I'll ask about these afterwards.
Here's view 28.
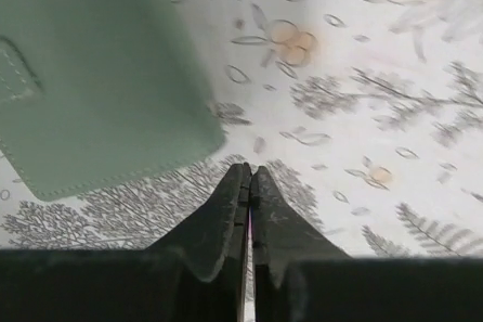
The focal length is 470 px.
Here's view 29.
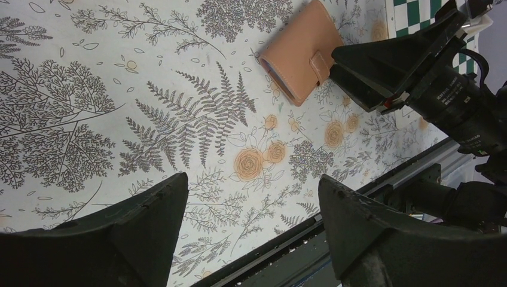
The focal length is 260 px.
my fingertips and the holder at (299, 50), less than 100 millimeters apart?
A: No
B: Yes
A
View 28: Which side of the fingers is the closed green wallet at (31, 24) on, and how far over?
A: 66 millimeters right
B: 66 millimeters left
B
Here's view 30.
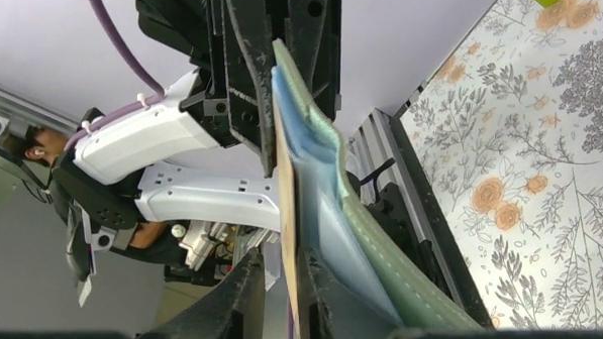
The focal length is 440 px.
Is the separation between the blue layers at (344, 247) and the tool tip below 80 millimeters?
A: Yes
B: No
A
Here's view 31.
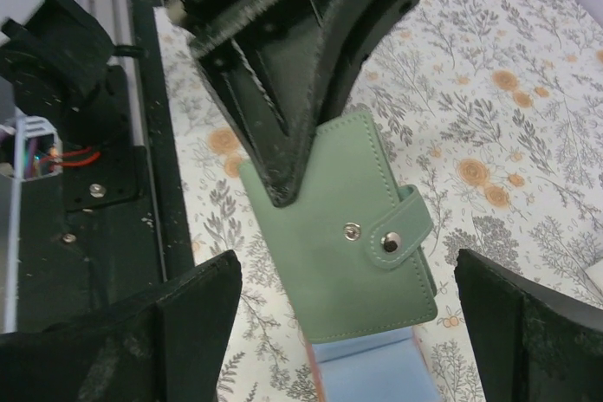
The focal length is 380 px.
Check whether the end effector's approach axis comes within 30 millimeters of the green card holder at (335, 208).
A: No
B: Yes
B
